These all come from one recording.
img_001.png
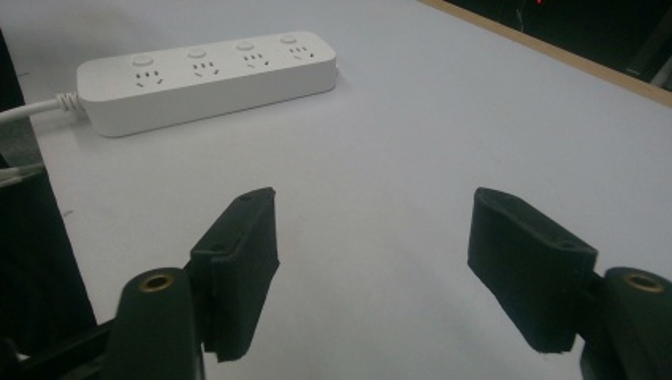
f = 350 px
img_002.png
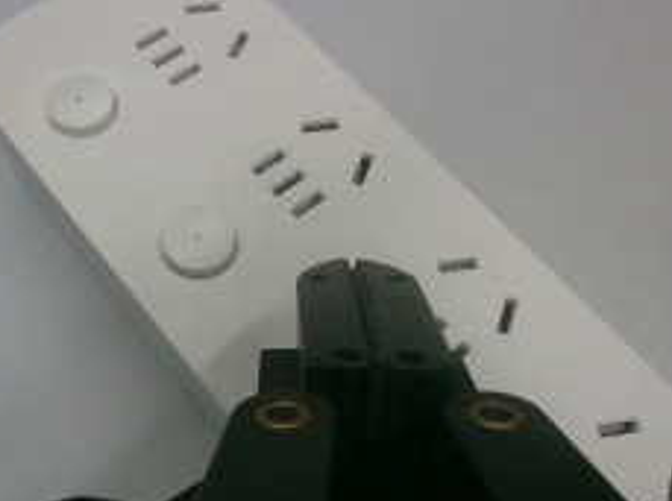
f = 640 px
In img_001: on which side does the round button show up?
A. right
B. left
B. left
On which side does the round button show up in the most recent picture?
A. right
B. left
B. left
